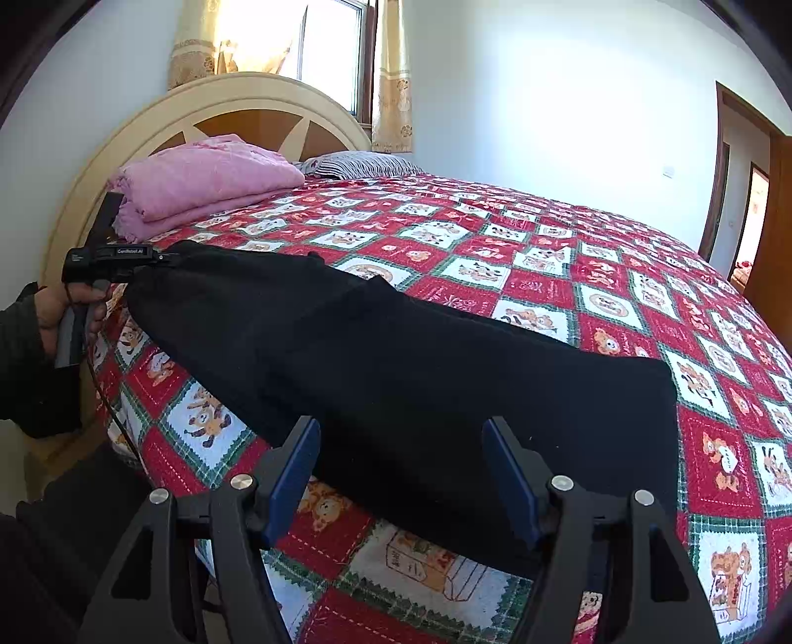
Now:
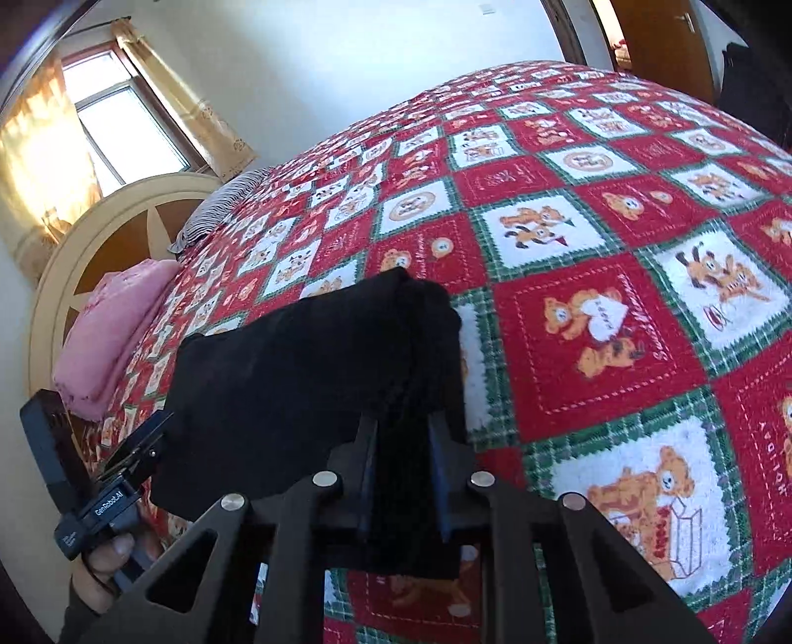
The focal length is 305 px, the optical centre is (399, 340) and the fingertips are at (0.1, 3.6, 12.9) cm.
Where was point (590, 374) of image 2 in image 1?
[720, 487]
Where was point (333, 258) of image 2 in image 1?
[534, 296]
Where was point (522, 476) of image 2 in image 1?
[687, 533]
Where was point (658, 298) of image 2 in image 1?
[750, 465]
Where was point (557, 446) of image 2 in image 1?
[704, 521]
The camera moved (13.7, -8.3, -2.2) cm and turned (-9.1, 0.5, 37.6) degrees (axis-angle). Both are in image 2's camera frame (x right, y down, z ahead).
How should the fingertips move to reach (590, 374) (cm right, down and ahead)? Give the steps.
Match in image 1: (720, 487)
Lens distortion: too large to triangulate
Estimated depth ≈ 11.8 cm
Right of the camera ≈ 8.7 cm
Down from the camera ≈ 1.5 cm
From the fingertips = (right, down, depth) − fingertips = (8.7, 1.5, 11.8) − (0.1, 3.6, 12.9) = (8.6, -2.1, -1.1) cm
Between the fingers? no
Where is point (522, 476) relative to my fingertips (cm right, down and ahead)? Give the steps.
Match in image 1: (687, 533)
Lens distortion: too large to triangulate
Estimated depth ≈ 11.1 cm
Right of the camera ≈ 5.2 cm
Down from the camera ≈ 5.7 cm
From the fingertips = (right, down, depth) − fingertips = (5.2, 5.7, 11.1) − (0.1, 3.6, 12.9) = (5.1, 2.1, -1.8) cm
Between the fingers? no
